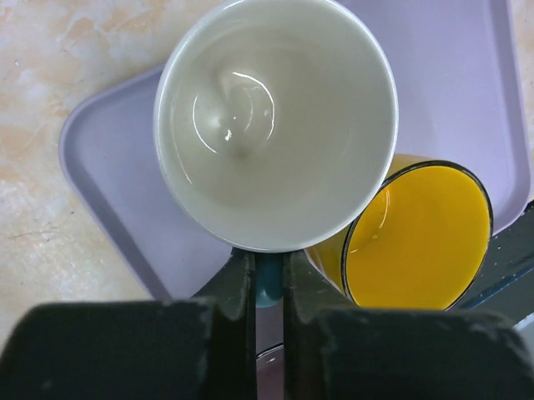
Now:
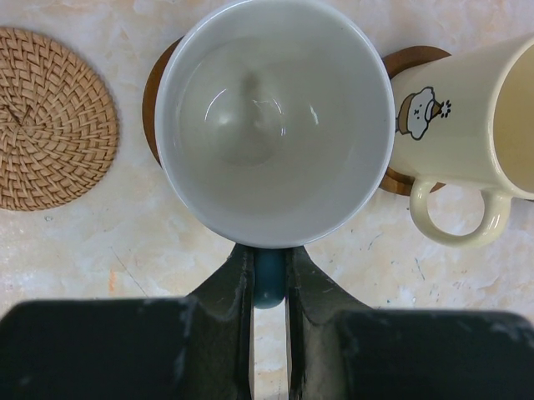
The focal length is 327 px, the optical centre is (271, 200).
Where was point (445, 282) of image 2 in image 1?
out of view
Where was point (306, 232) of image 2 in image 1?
moved
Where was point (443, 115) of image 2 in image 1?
out of view
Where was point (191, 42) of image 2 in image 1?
moved
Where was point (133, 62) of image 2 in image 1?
out of view
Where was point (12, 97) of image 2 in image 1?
out of view
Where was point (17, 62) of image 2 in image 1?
out of view
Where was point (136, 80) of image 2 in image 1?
out of view
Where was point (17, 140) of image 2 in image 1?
out of view
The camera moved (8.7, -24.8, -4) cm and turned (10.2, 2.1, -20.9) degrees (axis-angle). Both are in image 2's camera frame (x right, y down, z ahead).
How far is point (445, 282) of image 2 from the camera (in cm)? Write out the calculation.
Same point in image 1: out of view, so can't triangulate
Depth ≈ 28.9 cm
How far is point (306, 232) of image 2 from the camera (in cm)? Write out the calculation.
Same point in image 1: it moved, so can't triangulate
Depth ≈ 11.9 cm
